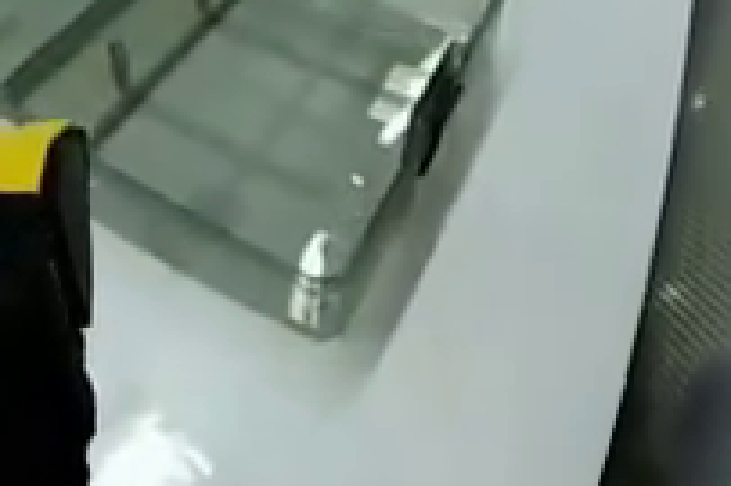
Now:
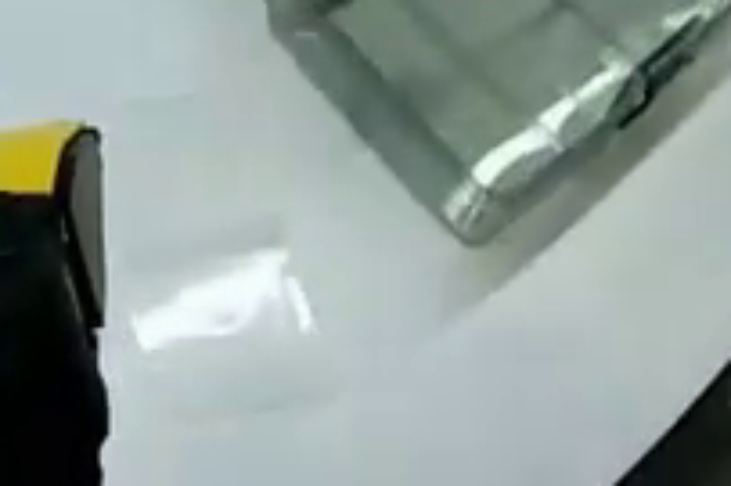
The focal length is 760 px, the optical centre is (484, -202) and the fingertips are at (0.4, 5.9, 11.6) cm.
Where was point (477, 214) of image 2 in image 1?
[320, 306]
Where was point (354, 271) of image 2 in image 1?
[228, 402]
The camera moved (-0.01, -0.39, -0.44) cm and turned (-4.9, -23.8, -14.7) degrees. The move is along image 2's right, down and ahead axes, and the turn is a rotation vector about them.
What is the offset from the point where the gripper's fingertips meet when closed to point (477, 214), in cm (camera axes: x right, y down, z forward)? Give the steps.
Match in image 1: (320, 306)
Lens distortion: too large to triangulate
Depth by eye ≈ 19.4 cm
Right of the camera ≈ -0.2 cm
Down from the camera ≈ 11.9 cm
From the fingertips = (right, down, depth) − fingertips = (-0.2, 11.9, 19.4) − (0.4, 5.9, 11.6) = (-0.6, 6.0, 7.8) cm
Is that point where the fingertips would close? no
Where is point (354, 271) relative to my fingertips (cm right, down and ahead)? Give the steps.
Match in image 1: (228, 402)
Lens distortion: too large to triangulate
Depth by eye ≈ 19.2 cm
Right of the camera ≈ -3.9 cm
Down from the camera ≈ 14.1 cm
From the fingertips = (right, down, depth) − fingertips = (-3.9, 14.1, 19.2) − (0.4, 5.9, 11.6) = (-4.3, 8.2, 7.6) cm
Is that point where the fingertips would close? no
